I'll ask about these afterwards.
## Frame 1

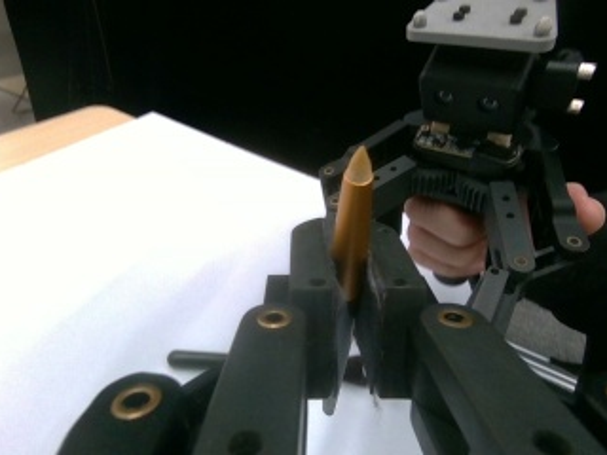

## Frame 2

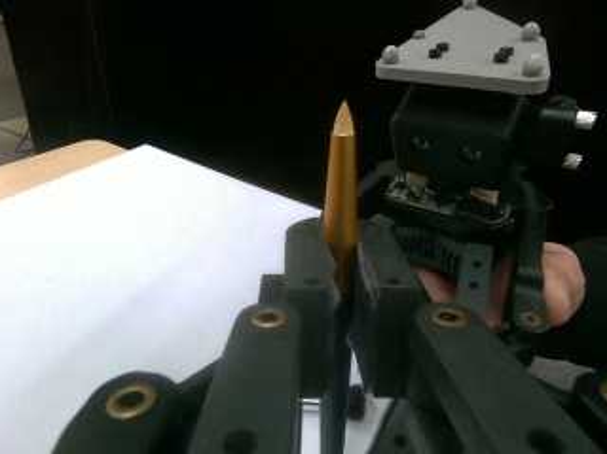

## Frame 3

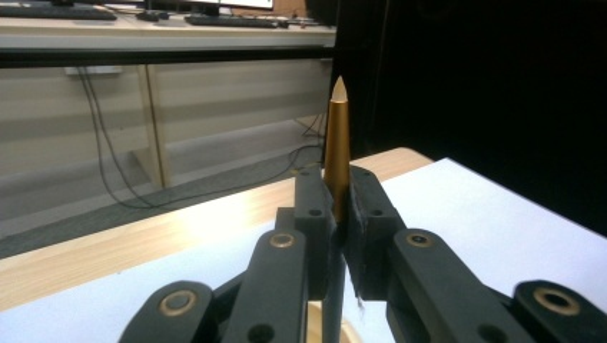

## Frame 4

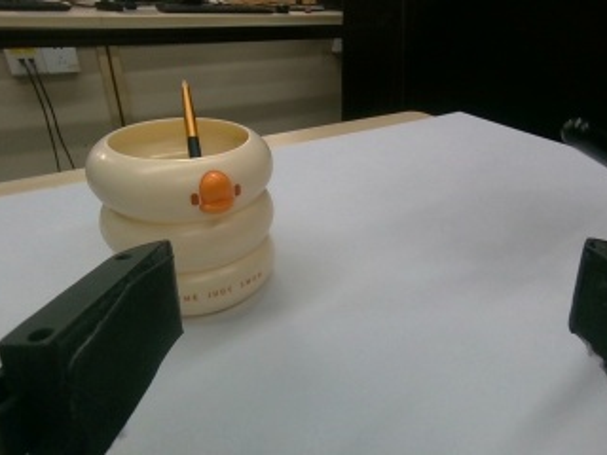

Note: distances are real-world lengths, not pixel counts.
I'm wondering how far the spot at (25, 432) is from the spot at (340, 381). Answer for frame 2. It's about 23.5 centimeters.
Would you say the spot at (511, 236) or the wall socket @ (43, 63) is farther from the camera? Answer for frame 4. the wall socket @ (43, 63)
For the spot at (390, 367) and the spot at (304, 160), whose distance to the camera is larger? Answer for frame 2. The spot at (304, 160) is further.
